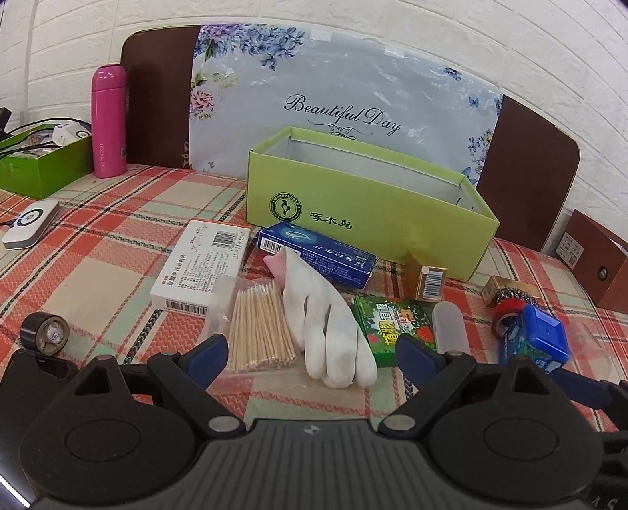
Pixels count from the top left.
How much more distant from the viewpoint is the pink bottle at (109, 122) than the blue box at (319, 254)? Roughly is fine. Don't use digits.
ten centimetres

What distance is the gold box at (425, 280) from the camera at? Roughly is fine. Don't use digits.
twenty-four centimetres

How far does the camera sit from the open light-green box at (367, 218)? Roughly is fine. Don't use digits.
thirty-one centimetres

